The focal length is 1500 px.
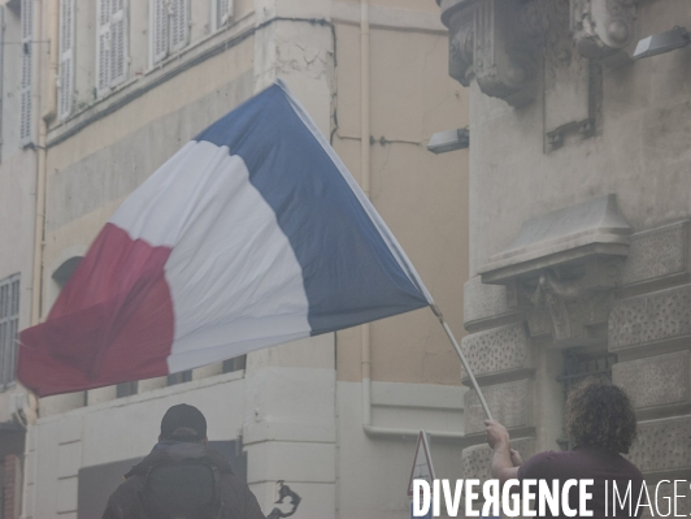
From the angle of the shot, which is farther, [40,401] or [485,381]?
[40,401]

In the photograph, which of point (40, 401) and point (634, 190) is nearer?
point (634, 190)

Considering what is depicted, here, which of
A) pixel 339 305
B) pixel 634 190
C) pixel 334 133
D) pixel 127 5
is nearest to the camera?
pixel 339 305

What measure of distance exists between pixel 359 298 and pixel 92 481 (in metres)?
10.1

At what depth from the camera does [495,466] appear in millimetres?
5444

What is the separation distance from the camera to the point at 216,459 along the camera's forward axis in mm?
7046

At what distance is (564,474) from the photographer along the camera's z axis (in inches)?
195

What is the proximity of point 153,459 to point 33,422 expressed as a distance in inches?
482

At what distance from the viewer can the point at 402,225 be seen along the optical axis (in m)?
14.8

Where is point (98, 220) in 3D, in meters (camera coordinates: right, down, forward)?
(-2.89, -0.46, 17.53)

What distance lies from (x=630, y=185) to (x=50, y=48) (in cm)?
1162

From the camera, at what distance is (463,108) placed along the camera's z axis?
1537 cm

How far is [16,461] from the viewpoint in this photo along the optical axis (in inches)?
752

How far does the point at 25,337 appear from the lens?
25.4 ft

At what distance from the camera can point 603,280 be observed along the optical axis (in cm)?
940

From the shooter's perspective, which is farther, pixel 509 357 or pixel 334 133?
pixel 334 133

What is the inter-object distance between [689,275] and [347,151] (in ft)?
20.6

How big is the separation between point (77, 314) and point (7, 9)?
14.2m

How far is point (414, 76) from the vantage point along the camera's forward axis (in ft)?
49.9

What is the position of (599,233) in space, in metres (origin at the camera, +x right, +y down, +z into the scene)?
(1.56, -0.16, 9.20)

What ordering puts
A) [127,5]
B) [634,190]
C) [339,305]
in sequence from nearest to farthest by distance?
1. [339,305]
2. [634,190]
3. [127,5]

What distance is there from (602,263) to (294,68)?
569cm

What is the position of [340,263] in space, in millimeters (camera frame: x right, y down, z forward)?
(-23, 20, 7520)
